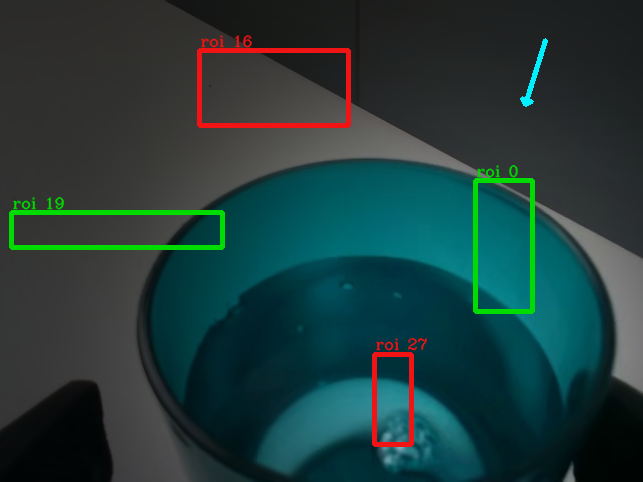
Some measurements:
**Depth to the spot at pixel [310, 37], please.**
From the lens, the spot at pixel [310, 37] is about 19.8 inches away.

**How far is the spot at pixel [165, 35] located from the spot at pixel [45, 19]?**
The vector from the spot at pixel [165, 35] to the spot at pixel [45, 19] has a length of 3.9 inches.

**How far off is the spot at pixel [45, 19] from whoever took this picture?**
The spot at pixel [45, 19] sits 17.1 inches from the camera.

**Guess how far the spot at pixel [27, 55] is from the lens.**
From the viewpoint of this photo, the spot at pixel [27, 55] is 15.5 inches away.

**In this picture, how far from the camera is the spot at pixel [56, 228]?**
Looking through the camera, the spot at pixel [56, 228] is about 10.7 inches away.

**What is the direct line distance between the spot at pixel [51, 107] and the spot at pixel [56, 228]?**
The vector from the spot at pixel [51, 107] to the spot at pixel [56, 228] has a length of 4.2 inches.

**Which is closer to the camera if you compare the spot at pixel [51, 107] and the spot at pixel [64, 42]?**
When the spot at pixel [51, 107] and the spot at pixel [64, 42] are compared by distance to the camera, the closer is the spot at pixel [51, 107].

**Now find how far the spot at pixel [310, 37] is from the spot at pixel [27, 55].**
Going straight from the spot at pixel [27, 55] to the spot at pixel [310, 37] covers 8.4 inches.

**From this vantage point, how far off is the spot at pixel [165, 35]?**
Seen from the camera, the spot at pixel [165, 35] lies at a depth of 16.0 inches.

